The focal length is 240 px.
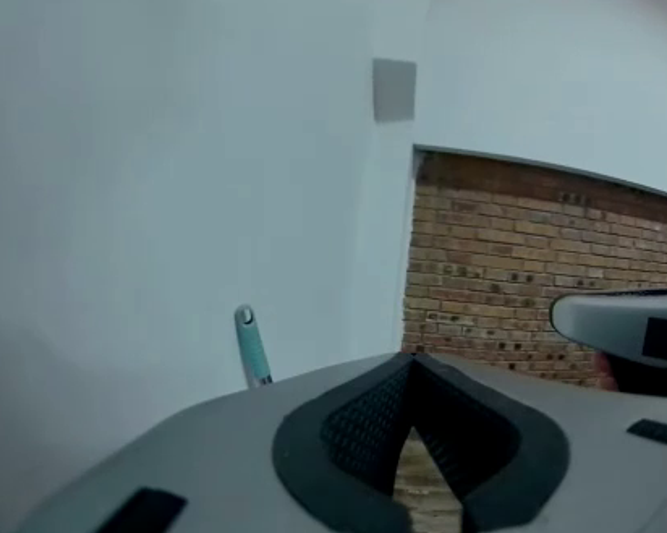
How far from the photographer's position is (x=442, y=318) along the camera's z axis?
1.030m

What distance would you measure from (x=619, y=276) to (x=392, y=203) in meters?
1.203

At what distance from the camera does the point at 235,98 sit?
0.788 feet

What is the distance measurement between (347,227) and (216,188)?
1.641 ft

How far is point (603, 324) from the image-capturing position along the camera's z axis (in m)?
0.068

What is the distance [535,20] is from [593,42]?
12.14 inches

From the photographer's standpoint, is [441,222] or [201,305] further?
[441,222]

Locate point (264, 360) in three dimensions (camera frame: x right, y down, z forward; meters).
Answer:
(-0.094, 0.124, 0.331)

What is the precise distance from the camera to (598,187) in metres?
0.646

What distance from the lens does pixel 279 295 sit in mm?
425

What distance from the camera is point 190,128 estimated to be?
206 mm

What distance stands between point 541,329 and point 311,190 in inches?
46.16

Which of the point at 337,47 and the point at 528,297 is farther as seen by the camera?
the point at 528,297

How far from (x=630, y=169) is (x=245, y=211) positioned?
136.5cm

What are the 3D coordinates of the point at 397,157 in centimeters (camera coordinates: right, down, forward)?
(21.3, -38.5, 78.8)

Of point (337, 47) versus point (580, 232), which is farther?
point (580, 232)

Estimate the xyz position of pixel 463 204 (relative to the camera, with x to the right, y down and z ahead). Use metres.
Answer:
(0.544, -0.258, 0.907)

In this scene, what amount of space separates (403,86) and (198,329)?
0.831 m

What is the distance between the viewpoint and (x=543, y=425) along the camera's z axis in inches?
1.63

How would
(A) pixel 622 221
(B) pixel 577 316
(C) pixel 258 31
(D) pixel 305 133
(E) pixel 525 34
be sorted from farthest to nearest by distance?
(A) pixel 622 221 > (E) pixel 525 34 > (D) pixel 305 133 > (C) pixel 258 31 > (B) pixel 577 316

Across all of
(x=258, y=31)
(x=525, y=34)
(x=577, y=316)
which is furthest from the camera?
(x=525, y=34)

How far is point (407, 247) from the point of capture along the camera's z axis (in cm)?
100.7

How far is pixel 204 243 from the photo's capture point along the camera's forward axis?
26.2 cm
